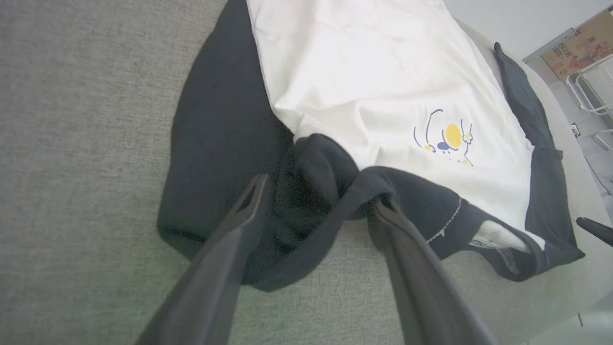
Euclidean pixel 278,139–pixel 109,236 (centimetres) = 10.0
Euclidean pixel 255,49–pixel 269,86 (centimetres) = 3.3
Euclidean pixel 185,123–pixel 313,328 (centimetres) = 13.7
